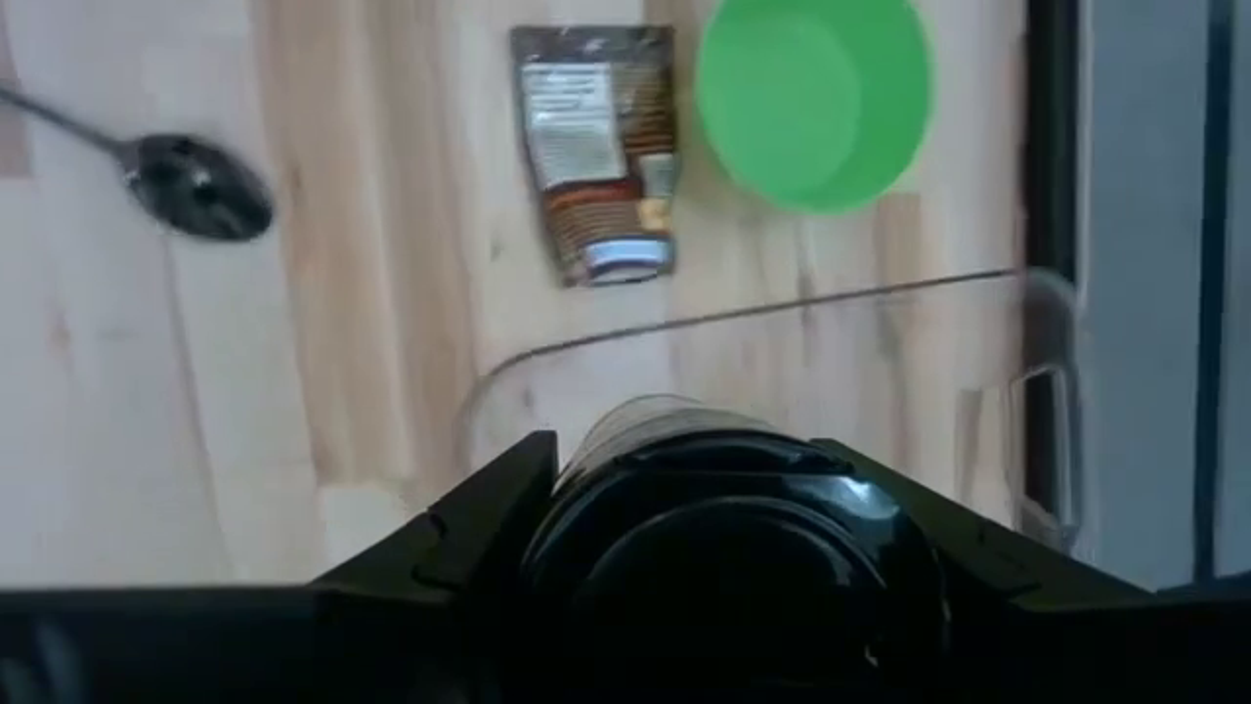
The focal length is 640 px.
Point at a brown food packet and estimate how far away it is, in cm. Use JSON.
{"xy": [593, 71], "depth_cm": 30.6}
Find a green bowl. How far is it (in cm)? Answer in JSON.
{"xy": [814, 65], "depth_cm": 33.0}
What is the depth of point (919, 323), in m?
0.367
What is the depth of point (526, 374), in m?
0.315
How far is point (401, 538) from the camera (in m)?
0.068
